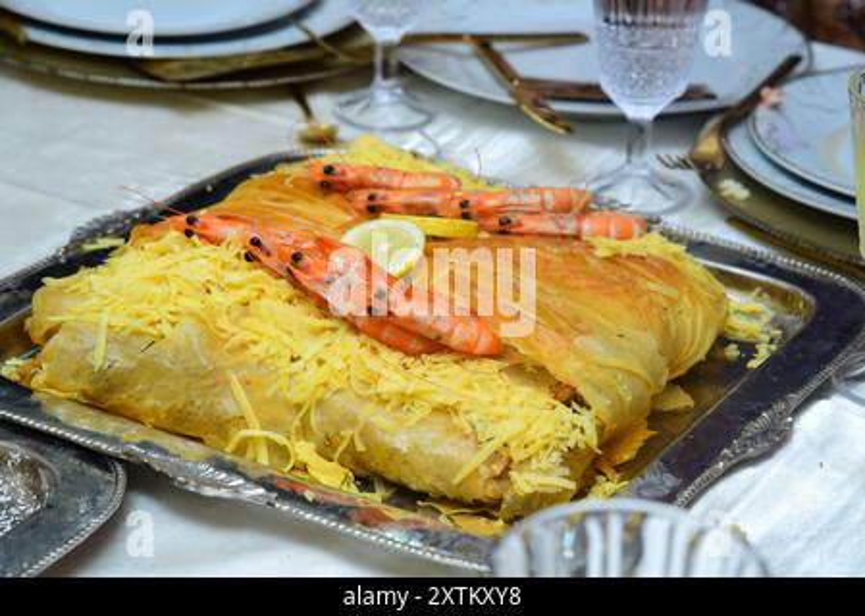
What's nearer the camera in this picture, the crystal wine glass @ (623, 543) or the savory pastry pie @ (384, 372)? The crystal wine glass
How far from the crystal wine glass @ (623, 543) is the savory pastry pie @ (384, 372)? 21.9 cm
